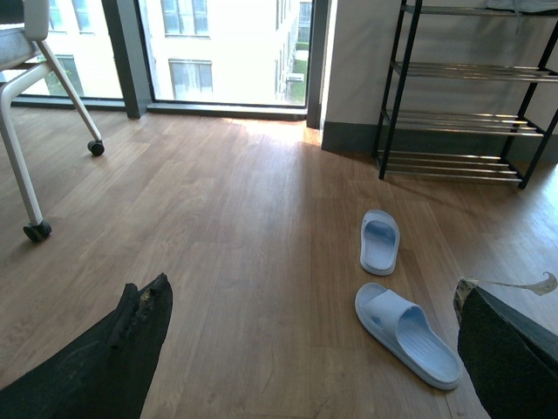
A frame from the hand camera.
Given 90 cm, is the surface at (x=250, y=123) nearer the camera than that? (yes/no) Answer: No
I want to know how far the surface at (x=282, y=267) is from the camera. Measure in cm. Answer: ~82.6 cm
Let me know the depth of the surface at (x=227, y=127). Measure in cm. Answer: ~161.8 cm
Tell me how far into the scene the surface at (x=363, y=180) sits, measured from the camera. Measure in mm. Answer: ~1197 mm
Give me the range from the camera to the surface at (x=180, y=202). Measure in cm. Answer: ~106.5 cm
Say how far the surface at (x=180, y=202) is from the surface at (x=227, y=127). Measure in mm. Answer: ~666 mm
